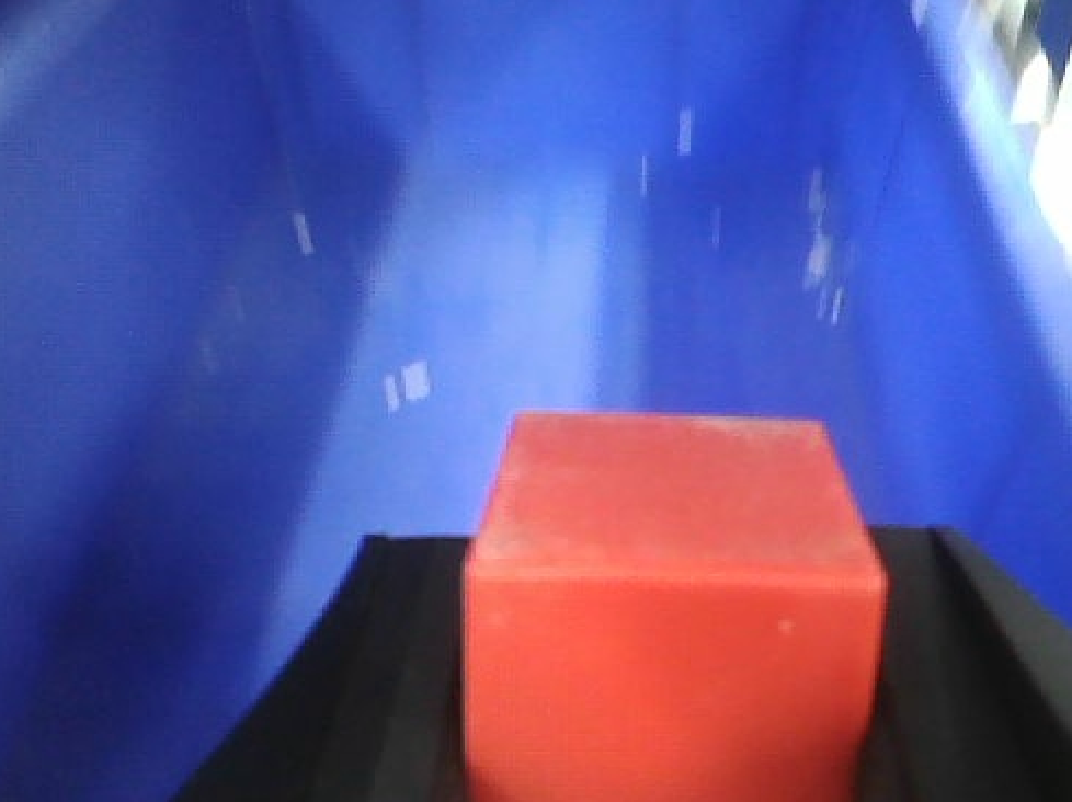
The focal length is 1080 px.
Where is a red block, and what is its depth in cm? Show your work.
Location: (678, 588)
Endpoints: (465, 644), (880, 644)
Apparent size = 880 - 465 = 415 px
True size: about 3.4 cm
Depth = focal length * true size / apparent size = 1080 * 3.4 / 415 = 8.8 cm
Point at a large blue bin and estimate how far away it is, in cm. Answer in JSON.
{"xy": [356, 167], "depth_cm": 62.0}
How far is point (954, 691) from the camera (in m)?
0.09
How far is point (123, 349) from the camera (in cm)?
44.3
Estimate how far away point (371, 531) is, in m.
0.44
